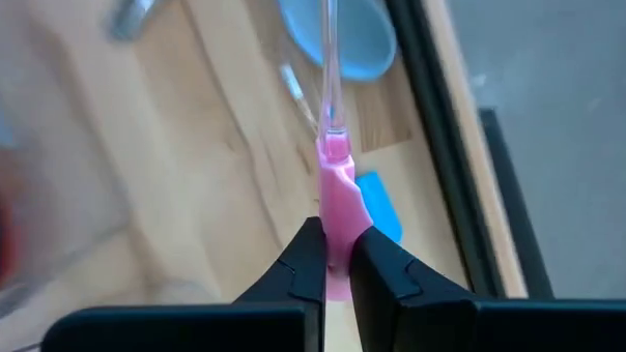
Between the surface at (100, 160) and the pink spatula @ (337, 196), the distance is 23 centimetres.
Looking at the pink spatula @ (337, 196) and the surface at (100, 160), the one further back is the surface at (100, 160).
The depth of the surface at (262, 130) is 25 centimetres.
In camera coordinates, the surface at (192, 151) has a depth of 25 centimetres.
